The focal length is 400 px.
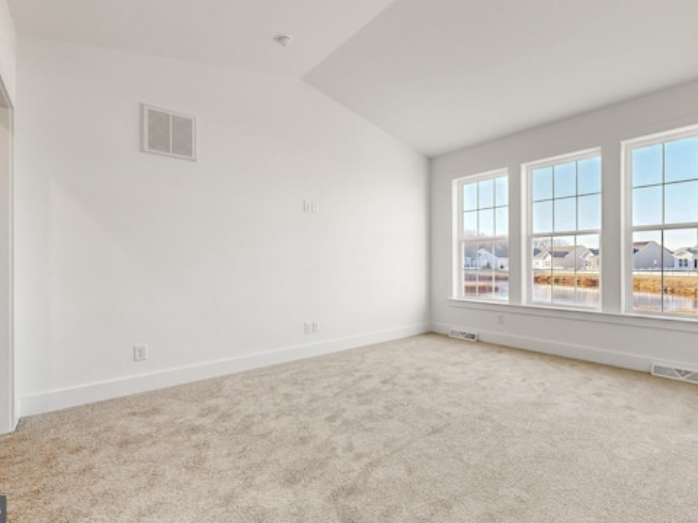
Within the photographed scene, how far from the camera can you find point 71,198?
3.24 metres

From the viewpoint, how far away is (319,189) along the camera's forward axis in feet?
15.1

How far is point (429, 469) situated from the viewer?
80.4 inches

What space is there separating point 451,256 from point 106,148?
162 inches

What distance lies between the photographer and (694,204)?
10.9ft

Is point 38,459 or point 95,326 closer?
point 38,459

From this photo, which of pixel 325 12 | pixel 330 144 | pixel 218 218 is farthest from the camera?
pixel 330 144

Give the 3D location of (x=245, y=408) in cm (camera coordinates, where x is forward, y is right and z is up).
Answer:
(301, -75, -109)

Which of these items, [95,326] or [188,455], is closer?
[188,455]

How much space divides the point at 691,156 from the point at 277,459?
13.8 feet

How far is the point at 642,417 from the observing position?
2537 mm

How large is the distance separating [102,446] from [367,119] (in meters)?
4.19

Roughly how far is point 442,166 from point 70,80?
4.22m

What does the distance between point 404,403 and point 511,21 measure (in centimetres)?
308

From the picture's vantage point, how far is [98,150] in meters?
3.34

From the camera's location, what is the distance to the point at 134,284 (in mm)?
3494

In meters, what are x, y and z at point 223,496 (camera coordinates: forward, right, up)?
(1.94, -0.58, -1.10)

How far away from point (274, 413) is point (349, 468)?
0.96m

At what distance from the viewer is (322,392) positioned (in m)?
3.29

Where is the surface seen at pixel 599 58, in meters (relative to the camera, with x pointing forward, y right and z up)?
(3.15, 2.12, 1.71)

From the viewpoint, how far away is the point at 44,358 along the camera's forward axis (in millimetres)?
3157

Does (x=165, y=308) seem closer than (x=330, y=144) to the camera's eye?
Yes

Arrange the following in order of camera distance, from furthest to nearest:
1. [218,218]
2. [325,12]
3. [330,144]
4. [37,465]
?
[330,144] → [218,218] → [325,12] → [37,465]
